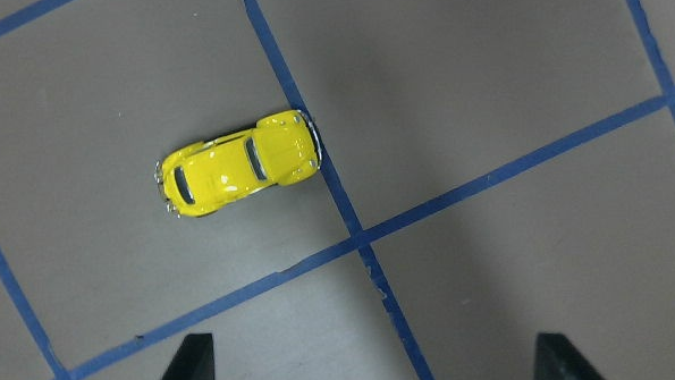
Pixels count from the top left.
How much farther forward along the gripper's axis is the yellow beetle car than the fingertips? About 0.179 meters.
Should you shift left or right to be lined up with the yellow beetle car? Left.
